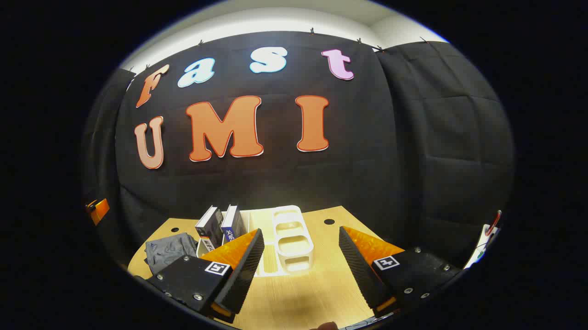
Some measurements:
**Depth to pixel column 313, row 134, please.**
66.3 cm.

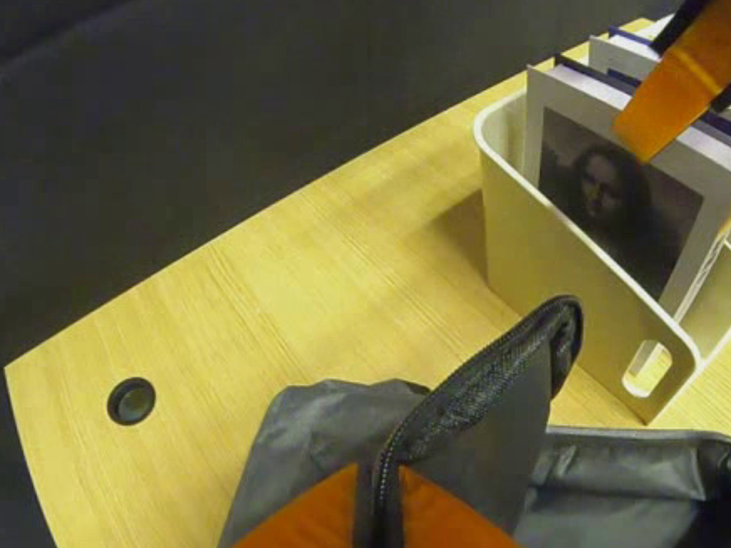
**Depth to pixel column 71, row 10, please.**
29.8 cm.

